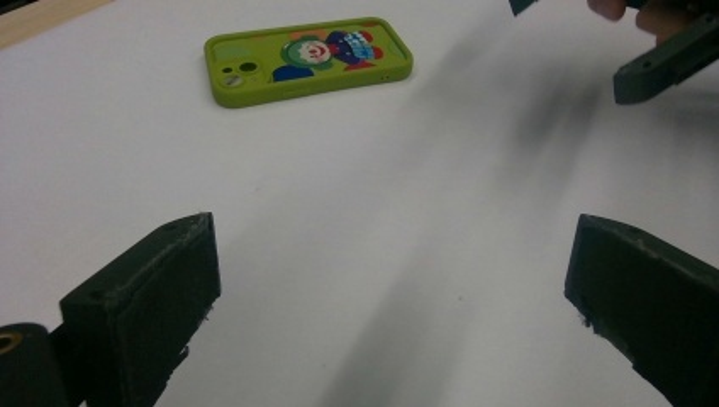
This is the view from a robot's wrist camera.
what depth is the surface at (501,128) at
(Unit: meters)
approx. 0.261 meters
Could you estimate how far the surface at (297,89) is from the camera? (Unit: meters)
approx. 0.259 meters
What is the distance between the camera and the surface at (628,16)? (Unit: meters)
approx. 0.375 meters
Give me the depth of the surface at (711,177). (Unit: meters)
approx. 0.249 meters
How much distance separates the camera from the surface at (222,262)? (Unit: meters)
approx. 0.186 meters
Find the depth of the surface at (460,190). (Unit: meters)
approx. 0.225 meters
